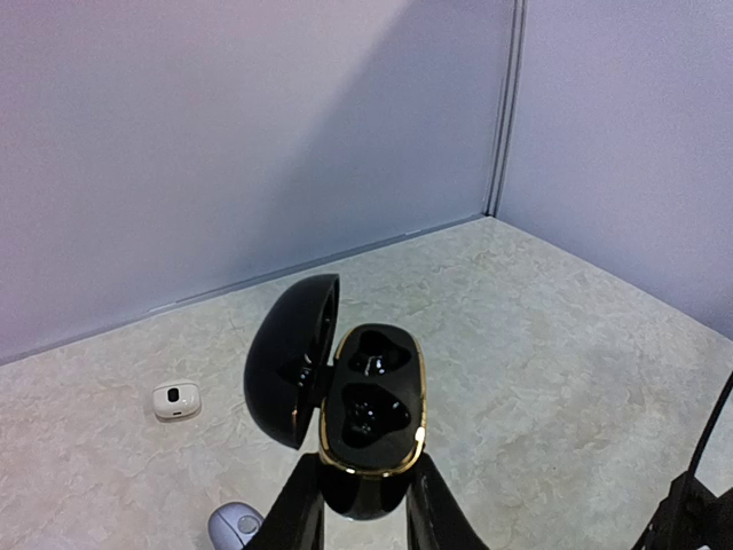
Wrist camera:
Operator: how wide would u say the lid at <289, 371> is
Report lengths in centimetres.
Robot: 1.8 cm
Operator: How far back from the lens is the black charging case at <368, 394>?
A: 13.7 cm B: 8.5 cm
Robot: B
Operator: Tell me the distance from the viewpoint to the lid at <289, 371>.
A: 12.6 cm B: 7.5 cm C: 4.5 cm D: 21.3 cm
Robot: B
